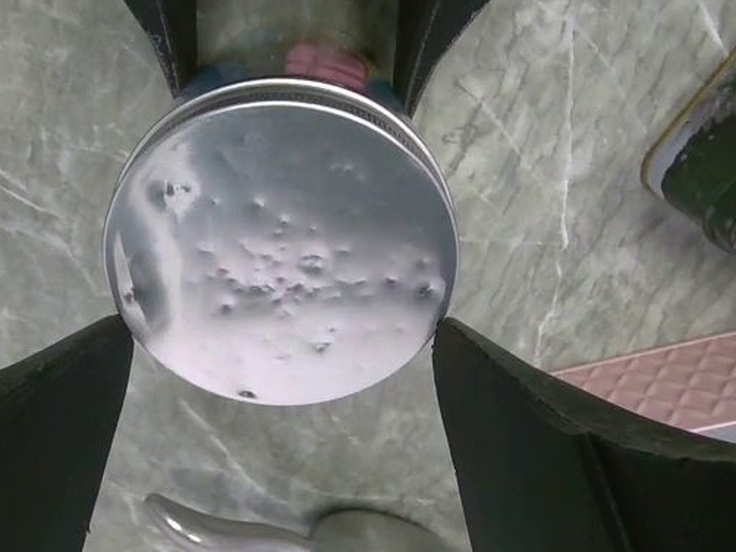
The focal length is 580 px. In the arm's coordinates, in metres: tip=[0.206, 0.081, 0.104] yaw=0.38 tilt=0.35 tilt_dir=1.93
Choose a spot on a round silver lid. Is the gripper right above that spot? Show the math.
Round silver lid: at (282, 229)
Where the gripper would land: (278, 330)
Error right in the picture ≈ 0.002 m
Error up in the picture ≈ 0.032 m
Picture right, in the arm's axes = (cos(yaw), sin(yaw)) = (cos(0.38), sin(0.38)) = (0.929, 0.371)
Picture up, in the arm's axes = (-sin(yaw), cos(yaw)) = (-0.371, 0.929)
Move = error right × picture right + error up × picture up = 0.002 × (0.929, 0.371) + 0.032 × (-0.371, 0.929) = (-0.010, 0.030) m
New position = tip + move = (0.206, 0.081) + (-0.010, 0.030) = (0.196, 0.111) m
Distance to move = √((-0.010)² + 0.030²) = 0.032 m
Lined up (within 0.02 m)? 0.032 ≥ 0.02, so no
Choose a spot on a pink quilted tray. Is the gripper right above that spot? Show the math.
Pink quilted tray: at (695, 386)
Where the gripper would land: (278, 330)
Error right in the picture ≈ 0.178 m
Error up in the picture ≈ -0.084 m
Picture right, in the arm's axes = (cos(yaw), sin(yaw)) = (cos(0.38), sin(0.38)) = (0.929, 0.371)
Picture up, in the arm's axes = (-sin(yaw), cos(yaw)) = (-0.371, 0.929)
Move = error right × picture right + error up × picture up = 0.178 × (0.929, 0.371) + (-0.084) × (-0.371, 0.929) = (0.197, -0.012) m
New position = tip + move = (0.206, 0.081) + (0.197, -0.012) = (0.403, 0.069) m
Distance to move = √(0.197² + (-0.012)²) = 0.197 m
Lined up (within 0.02 m)? 0.197 ≥ 0.02, so no
